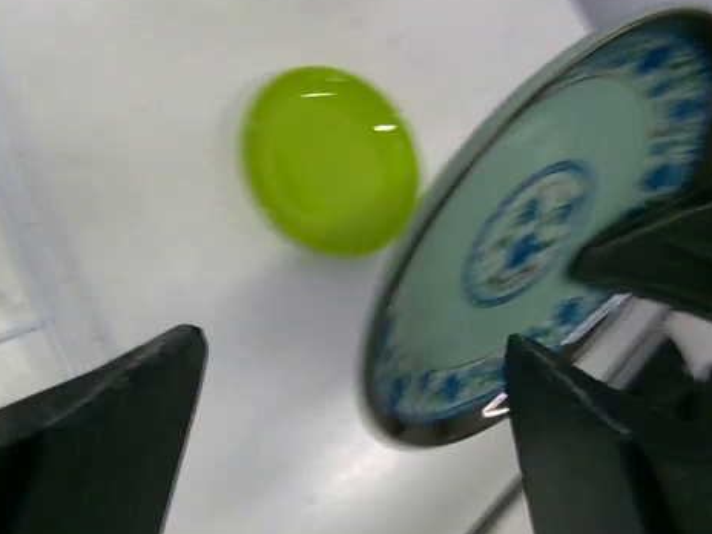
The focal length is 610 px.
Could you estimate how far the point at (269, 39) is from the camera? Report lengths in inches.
~18.1 inches.
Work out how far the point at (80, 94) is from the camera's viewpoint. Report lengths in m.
~0.390 metres.
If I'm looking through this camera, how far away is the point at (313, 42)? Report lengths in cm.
~47.6 centimetres.
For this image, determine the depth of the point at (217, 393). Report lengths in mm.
~393 millimetres.
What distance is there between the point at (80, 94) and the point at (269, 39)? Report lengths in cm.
~14.5 centimetres.
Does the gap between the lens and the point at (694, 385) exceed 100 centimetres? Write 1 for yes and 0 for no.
0
